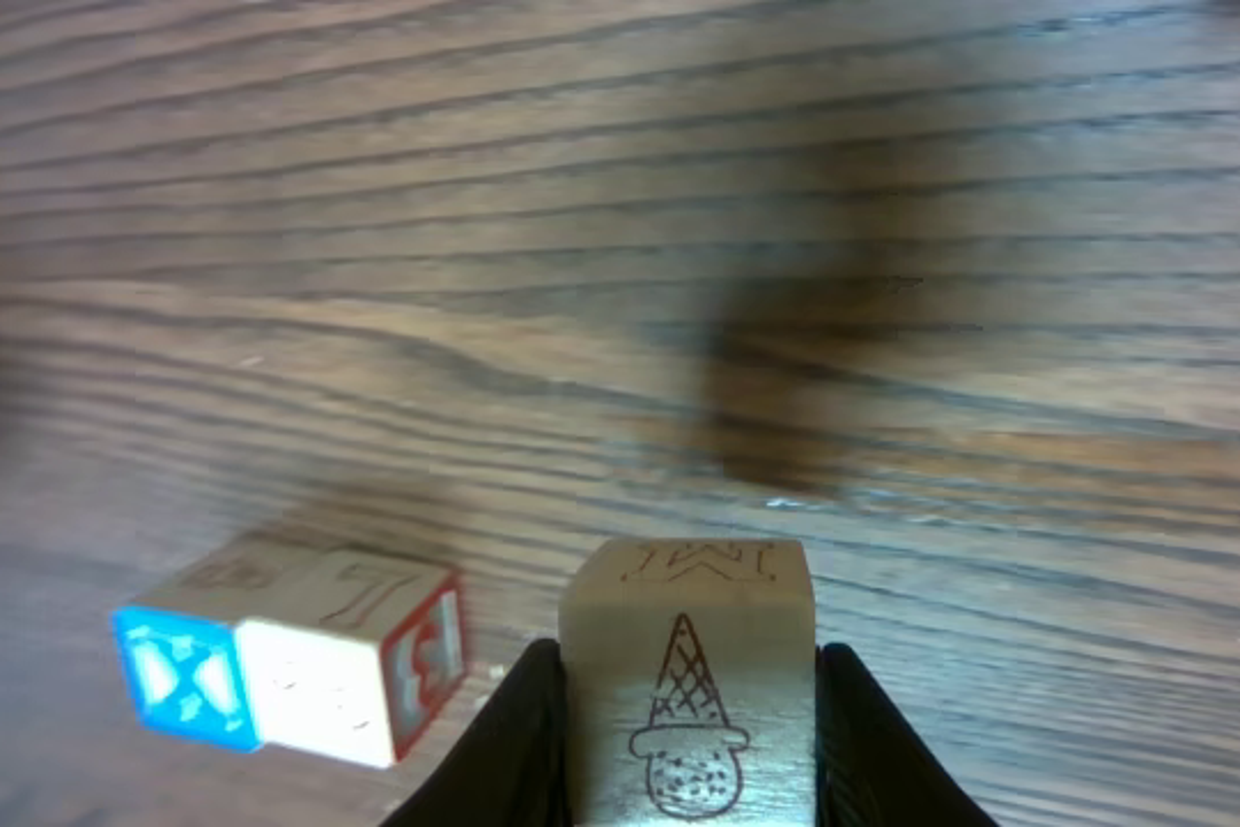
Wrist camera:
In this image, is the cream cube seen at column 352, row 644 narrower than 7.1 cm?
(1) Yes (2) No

(1) Yes

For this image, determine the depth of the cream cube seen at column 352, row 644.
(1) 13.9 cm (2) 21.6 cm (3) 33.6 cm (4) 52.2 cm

(1) 13.9 cm

